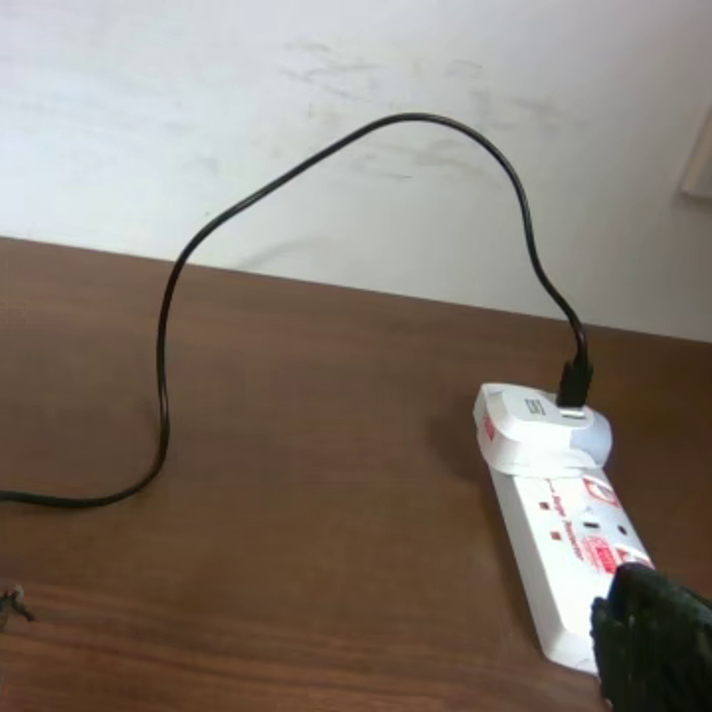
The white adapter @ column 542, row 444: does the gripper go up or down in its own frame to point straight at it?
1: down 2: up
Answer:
1
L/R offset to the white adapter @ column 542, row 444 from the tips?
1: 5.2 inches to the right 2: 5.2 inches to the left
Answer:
1
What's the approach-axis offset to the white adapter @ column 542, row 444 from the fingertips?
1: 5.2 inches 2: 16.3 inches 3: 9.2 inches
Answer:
3
